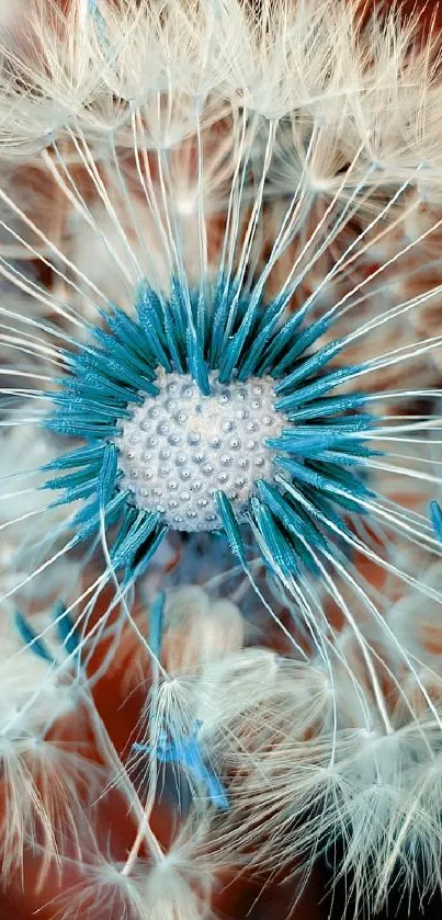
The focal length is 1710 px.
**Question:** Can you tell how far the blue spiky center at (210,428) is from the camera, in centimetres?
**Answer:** 6.8 cm

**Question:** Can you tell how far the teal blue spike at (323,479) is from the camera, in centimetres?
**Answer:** 6.9 cm

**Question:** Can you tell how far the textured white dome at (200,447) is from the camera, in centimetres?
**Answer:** 6.8 cm

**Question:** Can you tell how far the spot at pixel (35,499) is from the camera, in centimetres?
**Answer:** 7.4 cm

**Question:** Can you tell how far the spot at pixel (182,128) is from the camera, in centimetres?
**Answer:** 7.1 cm

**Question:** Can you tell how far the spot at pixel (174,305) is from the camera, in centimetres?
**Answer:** 7.1 cm

